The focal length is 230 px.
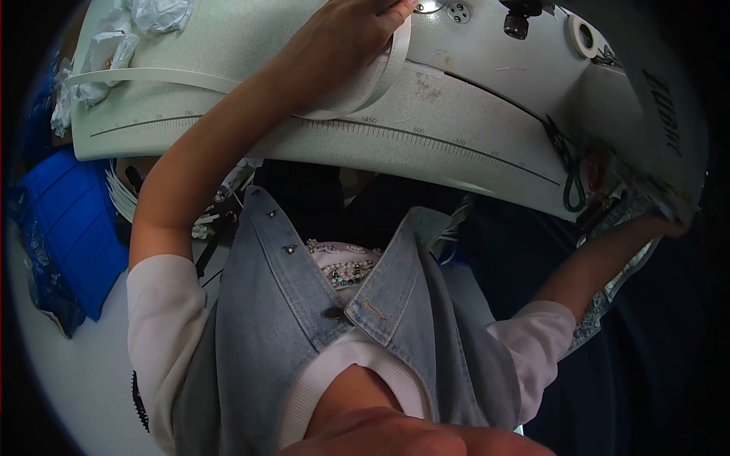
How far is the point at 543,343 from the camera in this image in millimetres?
175

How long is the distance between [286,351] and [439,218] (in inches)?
15.09

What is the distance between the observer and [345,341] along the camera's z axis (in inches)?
8.02

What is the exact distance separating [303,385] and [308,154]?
0.716ft

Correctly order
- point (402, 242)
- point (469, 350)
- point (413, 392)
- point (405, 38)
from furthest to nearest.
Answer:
1. point (402, 242)
2. point (469, 350)
3. point (413, 392)
4. point (405, 38)

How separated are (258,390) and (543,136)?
1.308 ft

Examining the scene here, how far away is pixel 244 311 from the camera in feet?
0.593

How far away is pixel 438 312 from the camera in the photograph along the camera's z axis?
23.1 centimetres

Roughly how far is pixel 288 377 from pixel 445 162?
258 mm

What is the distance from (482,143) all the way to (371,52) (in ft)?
0.525

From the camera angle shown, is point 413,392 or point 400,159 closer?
point 413,392

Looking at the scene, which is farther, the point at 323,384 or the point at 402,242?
the point at 402,242

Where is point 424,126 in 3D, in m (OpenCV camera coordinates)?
(0.060, -0.103, 0.214)

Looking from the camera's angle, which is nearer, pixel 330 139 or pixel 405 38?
pixel 405 38

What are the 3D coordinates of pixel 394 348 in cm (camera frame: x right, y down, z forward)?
(2.6, 10.3, 18.2)

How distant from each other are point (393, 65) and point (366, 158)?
0.104 meters

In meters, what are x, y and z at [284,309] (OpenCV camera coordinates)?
(-0.072, 0.072, 0.192)

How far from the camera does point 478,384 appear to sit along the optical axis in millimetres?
162

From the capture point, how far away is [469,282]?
1004 millimetres

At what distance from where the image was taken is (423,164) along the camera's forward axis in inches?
9.41

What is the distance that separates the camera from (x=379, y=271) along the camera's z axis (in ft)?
0.705

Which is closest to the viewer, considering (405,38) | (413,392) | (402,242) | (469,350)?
(405,38)

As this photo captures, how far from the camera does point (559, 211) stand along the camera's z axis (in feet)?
0.936
